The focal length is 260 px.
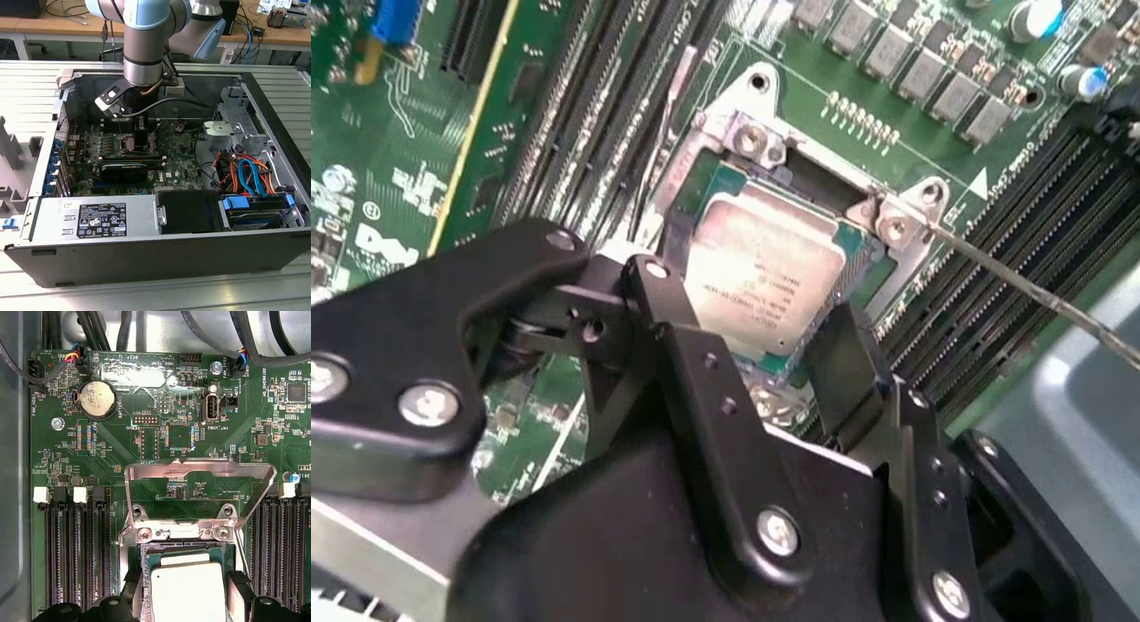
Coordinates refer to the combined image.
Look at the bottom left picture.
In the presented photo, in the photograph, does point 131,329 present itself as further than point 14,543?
Yes

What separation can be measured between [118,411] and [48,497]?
0.205ft

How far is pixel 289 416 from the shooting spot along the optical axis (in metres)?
0.16

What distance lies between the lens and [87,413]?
151 mm

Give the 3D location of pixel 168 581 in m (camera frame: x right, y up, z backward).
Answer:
(0.007, -0.065, -0.144)

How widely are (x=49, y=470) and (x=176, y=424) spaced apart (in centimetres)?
8.0

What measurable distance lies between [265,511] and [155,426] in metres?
0.08

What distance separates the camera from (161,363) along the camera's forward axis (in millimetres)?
155

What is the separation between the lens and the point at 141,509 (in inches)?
6.06

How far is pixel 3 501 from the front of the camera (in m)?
0.13

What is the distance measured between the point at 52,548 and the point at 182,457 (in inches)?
3.67

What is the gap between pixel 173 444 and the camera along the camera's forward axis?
15.5 centimetres

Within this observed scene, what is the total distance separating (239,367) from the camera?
142mm

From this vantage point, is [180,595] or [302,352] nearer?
[180,595]

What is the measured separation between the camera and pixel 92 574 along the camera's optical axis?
0.499ft

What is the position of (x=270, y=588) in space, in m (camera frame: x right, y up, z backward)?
(0.071, -0.076, -0.154)
